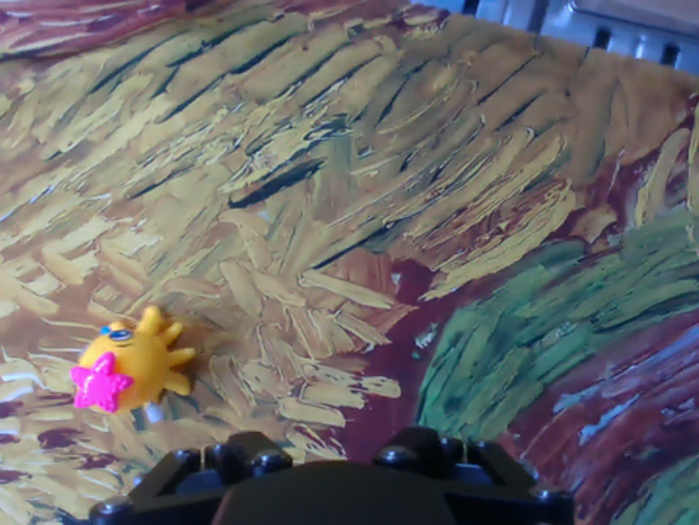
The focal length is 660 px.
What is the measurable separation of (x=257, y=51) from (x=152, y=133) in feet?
0.27

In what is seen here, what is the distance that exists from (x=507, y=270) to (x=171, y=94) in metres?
0.23

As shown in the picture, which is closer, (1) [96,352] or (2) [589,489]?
(1) [96,352]

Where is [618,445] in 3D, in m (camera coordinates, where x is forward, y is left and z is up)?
(0.381, -0.154, -0.105)

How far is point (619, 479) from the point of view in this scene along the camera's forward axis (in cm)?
38.1

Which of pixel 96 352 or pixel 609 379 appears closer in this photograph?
pixel 96 352

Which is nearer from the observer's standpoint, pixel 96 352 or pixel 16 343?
pixel 96 352

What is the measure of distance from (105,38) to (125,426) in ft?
0.78

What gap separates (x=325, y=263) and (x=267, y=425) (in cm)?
10.3

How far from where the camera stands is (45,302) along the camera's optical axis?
1.331 feet

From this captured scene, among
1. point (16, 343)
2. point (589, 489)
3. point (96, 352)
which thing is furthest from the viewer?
point (16, 343)

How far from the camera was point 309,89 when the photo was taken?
0.40m

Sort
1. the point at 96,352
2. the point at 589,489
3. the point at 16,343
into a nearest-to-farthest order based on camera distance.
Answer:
1. the point at 96,352
2. the point at 589,489
3. the point at 16,343

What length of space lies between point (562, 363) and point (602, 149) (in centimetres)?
12.7

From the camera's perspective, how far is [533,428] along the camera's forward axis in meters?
0.39

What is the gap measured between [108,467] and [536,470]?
256 millimetres

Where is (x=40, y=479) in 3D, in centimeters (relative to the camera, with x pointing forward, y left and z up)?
(40.4, 19.0, -13.2)

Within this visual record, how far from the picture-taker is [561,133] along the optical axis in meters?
0.39

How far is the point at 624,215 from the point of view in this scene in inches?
15.12

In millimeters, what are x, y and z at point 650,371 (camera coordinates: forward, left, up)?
(381, -172, -62)

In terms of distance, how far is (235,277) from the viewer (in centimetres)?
39.8

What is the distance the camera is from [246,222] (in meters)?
0.40

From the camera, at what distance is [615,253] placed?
38.4 centimetres
